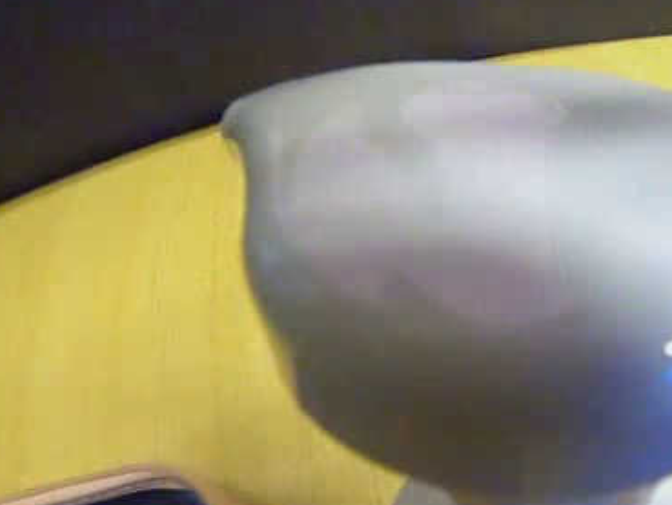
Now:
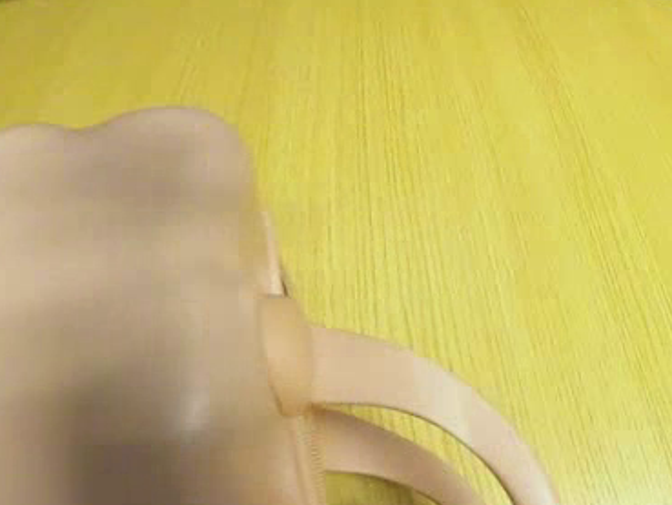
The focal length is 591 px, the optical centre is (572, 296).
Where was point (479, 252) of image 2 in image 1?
hidden
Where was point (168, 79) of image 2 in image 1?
[156, 252]
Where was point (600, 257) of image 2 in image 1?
hidden
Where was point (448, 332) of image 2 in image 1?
hidden
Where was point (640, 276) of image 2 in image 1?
hidden
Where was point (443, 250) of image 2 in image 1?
hidden
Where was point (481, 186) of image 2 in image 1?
hidden
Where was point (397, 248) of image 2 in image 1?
hidden
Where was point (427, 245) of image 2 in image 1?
hidden
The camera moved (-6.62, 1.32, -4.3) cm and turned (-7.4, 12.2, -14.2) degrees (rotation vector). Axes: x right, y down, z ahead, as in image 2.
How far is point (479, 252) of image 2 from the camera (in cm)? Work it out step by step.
Same point in image 1: hidden, so can't triangulate
Depth by eye ≈ 34.9 cm
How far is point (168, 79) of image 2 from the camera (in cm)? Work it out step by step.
Same point in image 1: (156, 252)
Lens distortion: too large to triangulate
Depth by eye ≈ 31.5 cm
